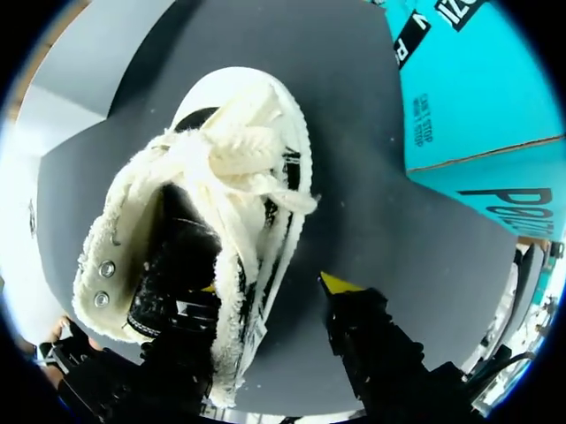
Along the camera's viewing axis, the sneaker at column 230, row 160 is 6.1 cm out.
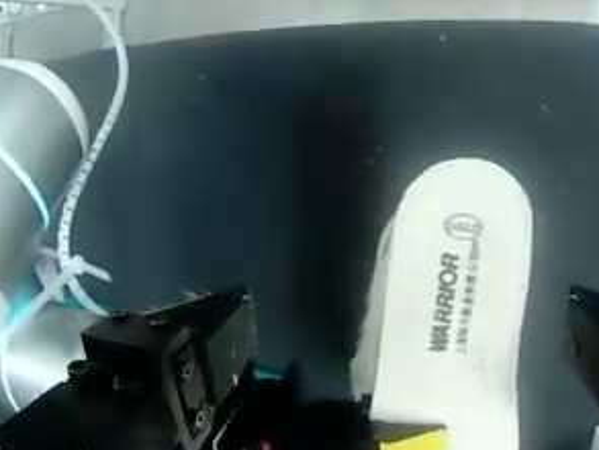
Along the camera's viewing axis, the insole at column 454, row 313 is 19.5 cm out.
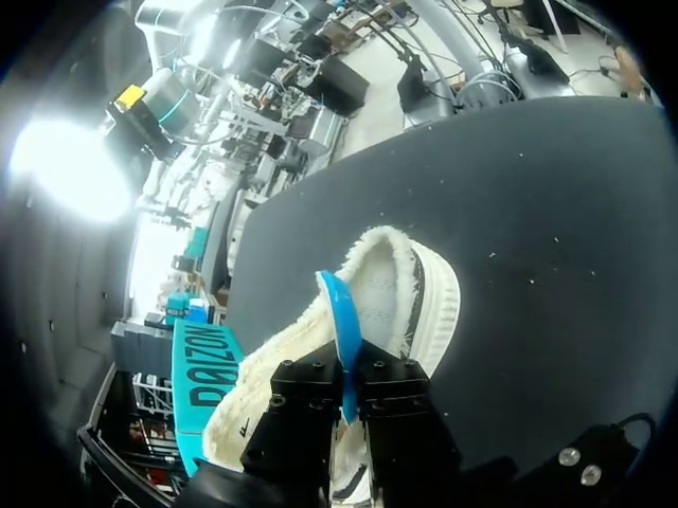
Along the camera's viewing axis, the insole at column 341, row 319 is 10.5 cm out.
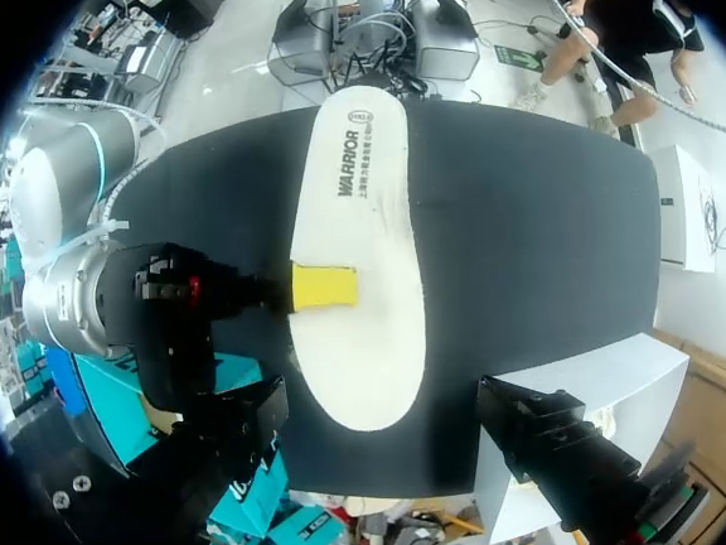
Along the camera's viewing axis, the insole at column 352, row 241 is 16.1 cm out.
